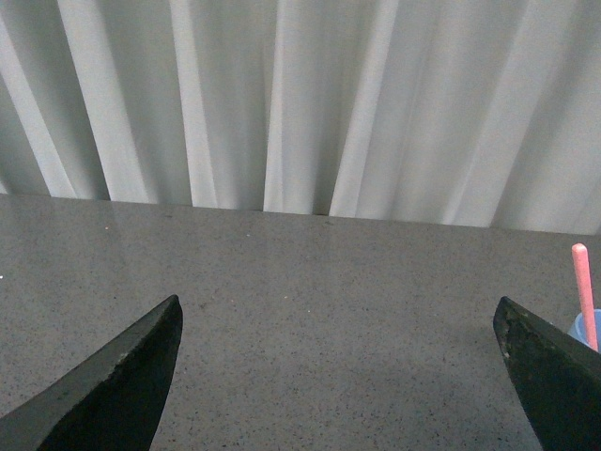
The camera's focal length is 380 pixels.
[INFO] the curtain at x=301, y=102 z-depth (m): 0.552
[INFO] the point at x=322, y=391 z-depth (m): 0.378
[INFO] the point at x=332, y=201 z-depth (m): 0.656
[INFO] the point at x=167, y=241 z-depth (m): 0.597
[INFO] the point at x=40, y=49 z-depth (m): 0.563
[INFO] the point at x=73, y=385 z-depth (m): 0.066
